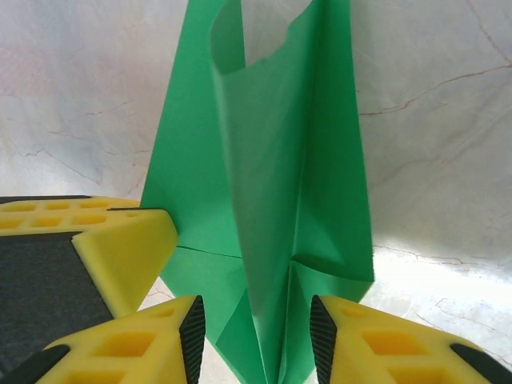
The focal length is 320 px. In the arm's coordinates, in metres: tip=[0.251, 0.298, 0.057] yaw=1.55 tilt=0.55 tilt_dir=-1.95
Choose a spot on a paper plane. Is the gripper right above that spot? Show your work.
Paper plane: at (272, 200)
Where the gripper would land: (301, 261)
Error right in the image ≈ -0.006 m
Error up in the image ≈ 0.028 m
Image right, in the arm's axes = (cos(yaw), sin(yaw)) = (cos(1.55), sin(1.55)) = (0.021, 1.000)
Image up, in the arm's axes = (-sin(yaw), cos(yaw)) = (-1.000, 0.021)
Move = error right × image right + error up × image up = -0.006 × (0.021, 1.000) + 0.028 × (-1.000, 0.021) = (-0.028, -0.005) m
Target = tip + move = (0.251, 0.298) + (-0.028, -0.005) = (0.223, 0.293) m
Distance to move = √((-0.028)² + (-0.005)²) = 0.028 m
Lined up (within 0.02 m)? 0.028 ≥ 0.02, so no
